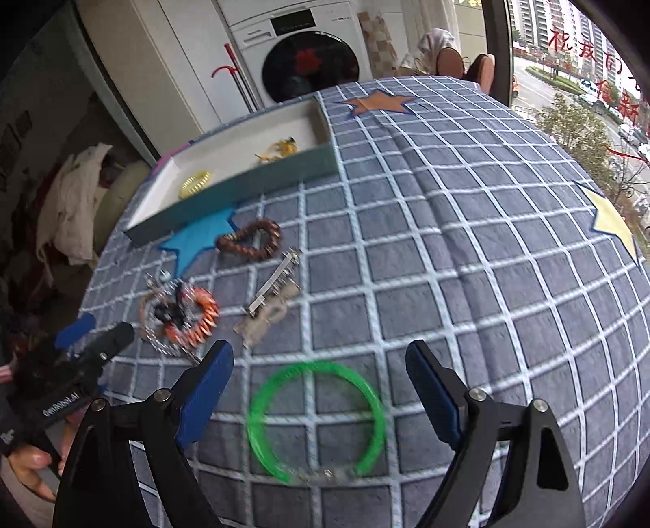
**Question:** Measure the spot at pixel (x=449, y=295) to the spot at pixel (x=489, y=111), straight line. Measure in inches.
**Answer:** 14.1 inches.

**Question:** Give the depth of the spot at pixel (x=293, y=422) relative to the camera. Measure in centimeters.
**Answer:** 12.8 centimeters.

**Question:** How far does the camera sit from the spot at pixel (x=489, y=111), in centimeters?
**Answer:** 26.1 centimeters.

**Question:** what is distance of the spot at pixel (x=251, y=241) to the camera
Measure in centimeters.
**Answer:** 21.9 centimeters.

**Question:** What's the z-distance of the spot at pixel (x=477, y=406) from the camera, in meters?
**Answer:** 0.061 meters.

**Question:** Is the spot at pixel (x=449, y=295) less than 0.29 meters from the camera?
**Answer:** Yes.

